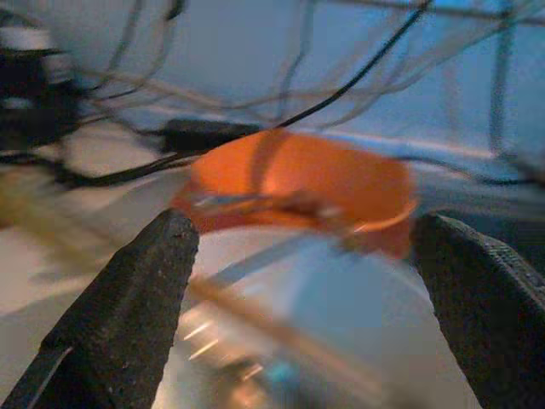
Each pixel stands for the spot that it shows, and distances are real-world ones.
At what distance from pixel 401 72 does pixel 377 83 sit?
3.0 cm

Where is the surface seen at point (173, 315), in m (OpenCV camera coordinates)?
(-0.024, 0.026, 0.081)

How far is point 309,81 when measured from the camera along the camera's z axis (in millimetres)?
440

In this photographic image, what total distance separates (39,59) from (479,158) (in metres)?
0.580

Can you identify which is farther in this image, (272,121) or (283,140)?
(272,121)

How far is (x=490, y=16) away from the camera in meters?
0.375

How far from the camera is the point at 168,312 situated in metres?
0.079

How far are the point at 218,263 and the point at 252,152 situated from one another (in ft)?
0.622

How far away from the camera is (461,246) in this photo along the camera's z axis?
8.0 centimetres

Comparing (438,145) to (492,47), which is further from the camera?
(438,145)

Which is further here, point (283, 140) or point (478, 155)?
point (478, 155)

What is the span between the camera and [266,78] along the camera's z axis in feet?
1.477

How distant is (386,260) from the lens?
7.40 inches

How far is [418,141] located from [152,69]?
14.96 inches

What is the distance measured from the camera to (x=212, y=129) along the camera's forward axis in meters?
0.464

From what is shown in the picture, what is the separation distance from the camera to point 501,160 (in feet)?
1.522

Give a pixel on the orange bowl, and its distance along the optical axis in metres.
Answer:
(298, 179), 0.375 metres

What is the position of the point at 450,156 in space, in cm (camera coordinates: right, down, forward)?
(24.2, -6.6, 47.6)
